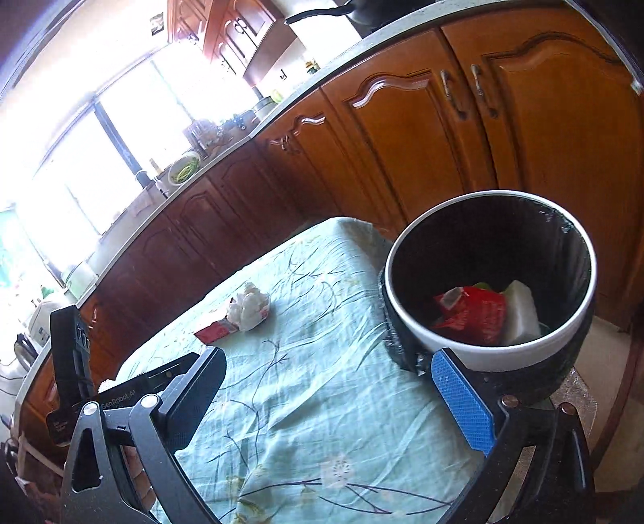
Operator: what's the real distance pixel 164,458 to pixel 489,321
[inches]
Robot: 9.8 in
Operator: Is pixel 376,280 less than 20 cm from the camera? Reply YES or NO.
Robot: NO
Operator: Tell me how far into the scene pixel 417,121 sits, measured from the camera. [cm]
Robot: 48.0 cm
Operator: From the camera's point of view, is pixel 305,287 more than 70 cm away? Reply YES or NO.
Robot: NO
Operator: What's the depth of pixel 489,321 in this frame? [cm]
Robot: 19.4 cm
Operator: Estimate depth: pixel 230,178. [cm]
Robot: 137.7 cm
